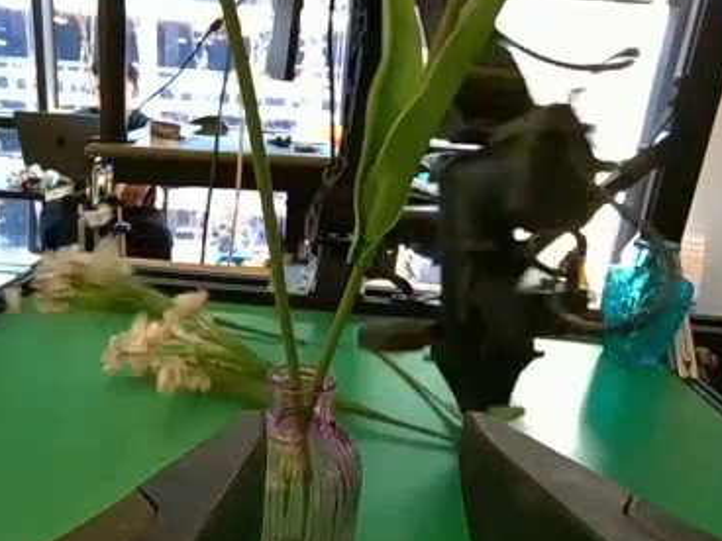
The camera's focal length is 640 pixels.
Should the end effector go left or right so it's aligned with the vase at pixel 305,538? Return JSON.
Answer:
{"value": "left"}
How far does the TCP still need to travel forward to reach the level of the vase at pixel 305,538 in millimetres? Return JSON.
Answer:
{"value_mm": 111}
